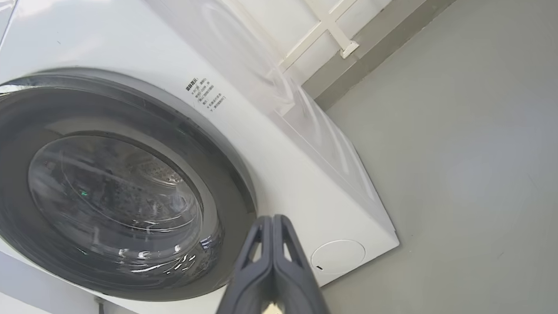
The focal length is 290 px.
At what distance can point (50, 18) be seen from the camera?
1.021ft

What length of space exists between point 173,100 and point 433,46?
835mm

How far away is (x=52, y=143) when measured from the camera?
387 mm

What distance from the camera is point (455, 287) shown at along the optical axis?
1.410 feet

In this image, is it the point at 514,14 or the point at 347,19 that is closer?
the point at 514,14

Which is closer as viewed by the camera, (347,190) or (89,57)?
(89,57)

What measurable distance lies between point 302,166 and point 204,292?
324mm

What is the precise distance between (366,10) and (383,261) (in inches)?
36.15

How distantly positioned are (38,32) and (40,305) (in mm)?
1499

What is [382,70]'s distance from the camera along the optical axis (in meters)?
1.005

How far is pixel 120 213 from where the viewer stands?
51.8 centimetres

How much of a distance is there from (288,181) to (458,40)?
718 millimetres

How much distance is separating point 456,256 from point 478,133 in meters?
0.267

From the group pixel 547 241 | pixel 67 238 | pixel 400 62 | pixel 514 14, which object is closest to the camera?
pixel 547 241

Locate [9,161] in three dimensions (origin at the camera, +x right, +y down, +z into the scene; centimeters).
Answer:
(-38.5, 0.5, 38.0)

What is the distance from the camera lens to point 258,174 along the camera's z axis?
0.422 metres

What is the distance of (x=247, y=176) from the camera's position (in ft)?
1.328

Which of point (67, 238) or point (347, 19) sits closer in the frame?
point (67, 238)

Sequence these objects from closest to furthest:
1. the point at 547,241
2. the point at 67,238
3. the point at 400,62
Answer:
1. the point at 547,241
2. the point at 67,238
3. the point at 400,62

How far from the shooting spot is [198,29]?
1.260 ft

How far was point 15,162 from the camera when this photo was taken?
0.387 metres

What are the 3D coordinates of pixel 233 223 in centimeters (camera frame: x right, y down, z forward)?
(-6.7, 10.1, 42.4)

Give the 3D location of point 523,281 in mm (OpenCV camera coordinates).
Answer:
(326, 166, 376)
